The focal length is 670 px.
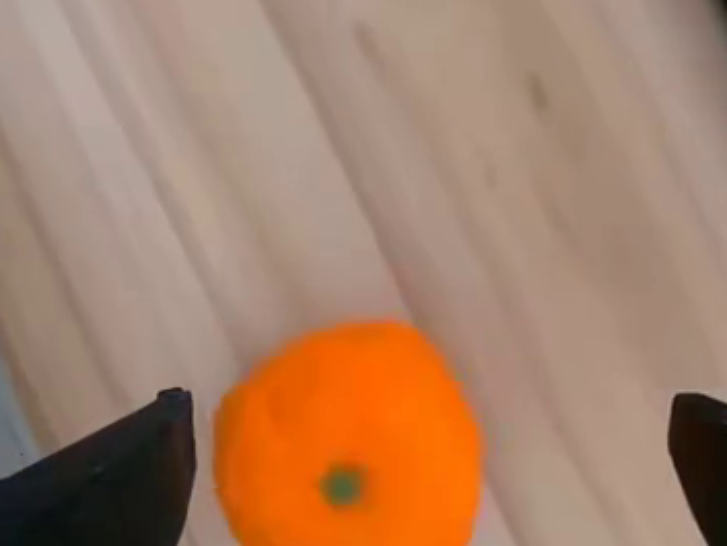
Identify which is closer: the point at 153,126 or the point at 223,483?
the point at 223,483

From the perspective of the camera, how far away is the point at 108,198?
20.9 cm

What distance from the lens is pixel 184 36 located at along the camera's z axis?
21.1 centimetres

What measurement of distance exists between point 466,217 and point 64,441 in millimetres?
141

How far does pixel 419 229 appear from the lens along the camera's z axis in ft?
0.682

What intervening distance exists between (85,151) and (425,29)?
0.366ft

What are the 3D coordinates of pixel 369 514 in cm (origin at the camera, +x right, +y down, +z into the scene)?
(0.2, 5.7, 15.6)

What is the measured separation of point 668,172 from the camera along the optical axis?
0.691 feet

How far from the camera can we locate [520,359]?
0.206 m

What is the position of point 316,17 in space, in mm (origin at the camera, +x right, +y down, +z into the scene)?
(-14, -79, 211)

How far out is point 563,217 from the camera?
8.21 inches

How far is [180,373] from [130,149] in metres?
0.071

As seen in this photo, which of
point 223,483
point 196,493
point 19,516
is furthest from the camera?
point 196,493

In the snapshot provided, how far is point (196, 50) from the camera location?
21.1cm

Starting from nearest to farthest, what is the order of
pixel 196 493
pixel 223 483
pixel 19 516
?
pixel 19 516 → pixel 223 483 → pixel 196 493

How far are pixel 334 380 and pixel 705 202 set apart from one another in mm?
135

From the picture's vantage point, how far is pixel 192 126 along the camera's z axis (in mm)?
210

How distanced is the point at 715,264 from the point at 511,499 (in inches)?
3.88

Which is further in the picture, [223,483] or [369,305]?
[369,305]

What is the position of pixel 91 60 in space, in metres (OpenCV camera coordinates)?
(-0.084, -0.065, 0.211)

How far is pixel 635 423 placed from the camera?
205 mm

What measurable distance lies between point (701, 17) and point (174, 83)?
0.550 ft

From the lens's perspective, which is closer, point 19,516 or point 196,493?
point 19,516
